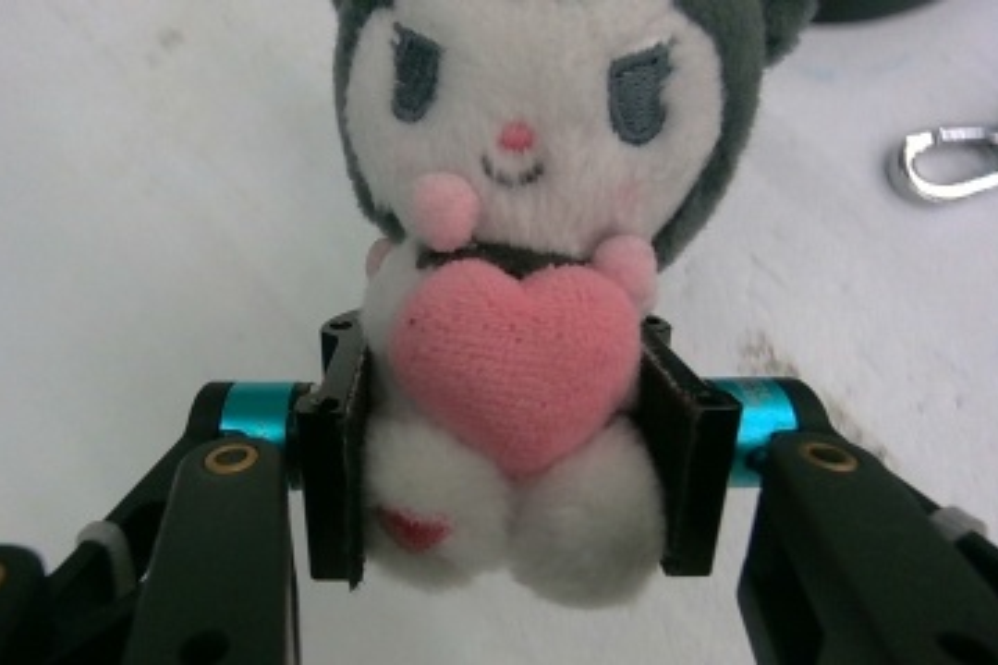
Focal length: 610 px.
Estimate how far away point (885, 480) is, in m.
0.063
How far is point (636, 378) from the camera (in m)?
0.084
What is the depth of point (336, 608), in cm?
16.0
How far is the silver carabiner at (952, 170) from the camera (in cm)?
19.4
